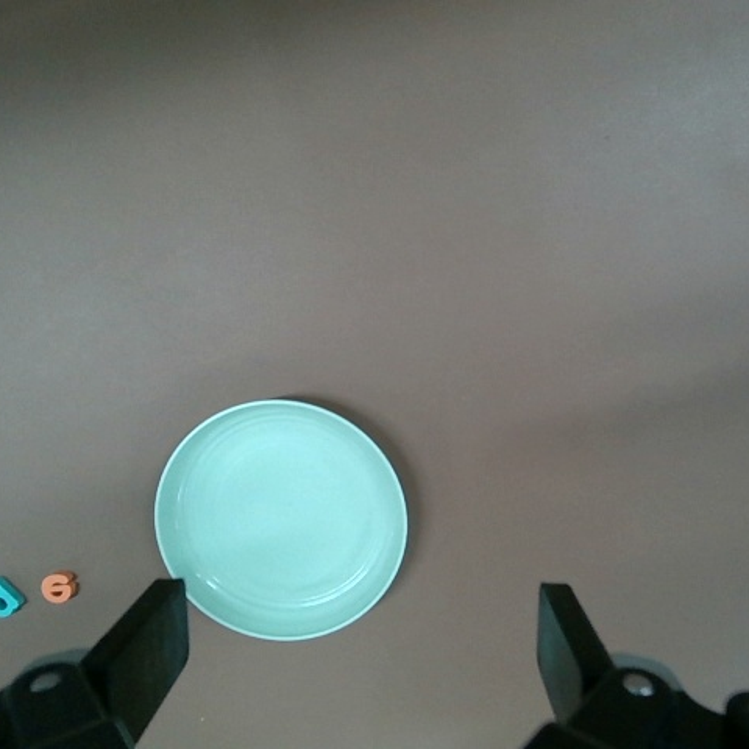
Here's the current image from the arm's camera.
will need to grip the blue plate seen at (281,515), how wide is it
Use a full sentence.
The blue plate seen at (281,515) has a width of 19.9 cm.
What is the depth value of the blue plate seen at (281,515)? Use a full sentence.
From the viewpoint of this photo, the blue plate seen at (281,515) is 49.5 cm away.
